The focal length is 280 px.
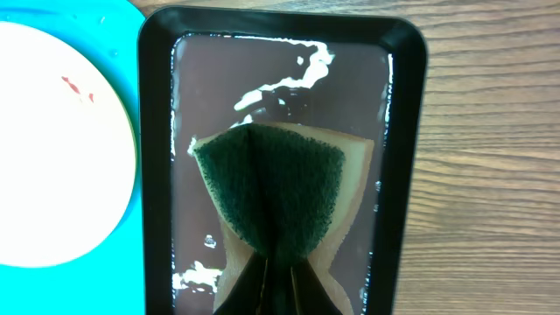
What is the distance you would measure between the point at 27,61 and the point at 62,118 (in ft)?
0.154

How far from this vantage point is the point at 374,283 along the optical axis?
0.242 m

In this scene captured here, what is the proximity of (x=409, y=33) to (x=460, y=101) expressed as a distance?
0.082 metres

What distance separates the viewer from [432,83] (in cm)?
22.2

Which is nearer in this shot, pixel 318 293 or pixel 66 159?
pixel 318 293

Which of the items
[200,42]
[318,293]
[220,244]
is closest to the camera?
[318,293]

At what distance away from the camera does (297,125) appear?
0.226 metres

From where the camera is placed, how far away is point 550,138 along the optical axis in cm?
22.8

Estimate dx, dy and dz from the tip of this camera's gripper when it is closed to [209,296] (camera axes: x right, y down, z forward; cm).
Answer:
(-6.1, 9.0, 15.8)

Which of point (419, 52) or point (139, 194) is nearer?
point (419, 52)

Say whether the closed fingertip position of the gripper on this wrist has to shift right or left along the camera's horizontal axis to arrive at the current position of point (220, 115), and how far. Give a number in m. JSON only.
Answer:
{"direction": "left", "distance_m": 0.045}

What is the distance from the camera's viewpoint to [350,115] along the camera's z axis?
0.737 feet

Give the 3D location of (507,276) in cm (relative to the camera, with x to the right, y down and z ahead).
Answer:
(20.4, 10.6, 24.9)

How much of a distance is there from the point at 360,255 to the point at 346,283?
29mm

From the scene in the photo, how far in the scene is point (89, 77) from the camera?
21.6 cm

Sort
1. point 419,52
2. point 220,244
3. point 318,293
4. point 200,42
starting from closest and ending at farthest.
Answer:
point 318,293, point 419,52, point 200,42, point 220,244

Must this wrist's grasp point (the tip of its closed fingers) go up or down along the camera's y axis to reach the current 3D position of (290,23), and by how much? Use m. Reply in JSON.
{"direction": "up", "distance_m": 0.125}

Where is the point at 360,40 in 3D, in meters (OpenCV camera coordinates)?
(0.062, -0.085, 0.209)

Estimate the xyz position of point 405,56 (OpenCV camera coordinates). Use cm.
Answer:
(9.0, -7.0, 19.9)

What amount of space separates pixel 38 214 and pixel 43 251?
0.106 feet

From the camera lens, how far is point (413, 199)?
0.781 feet

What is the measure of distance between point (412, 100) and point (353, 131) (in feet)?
0.163

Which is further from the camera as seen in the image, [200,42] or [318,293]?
[200,42]

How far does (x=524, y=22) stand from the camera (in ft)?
0.701

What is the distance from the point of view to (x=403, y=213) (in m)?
0.202

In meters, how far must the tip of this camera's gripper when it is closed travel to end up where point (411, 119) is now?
0.149

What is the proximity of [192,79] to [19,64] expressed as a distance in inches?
5.17
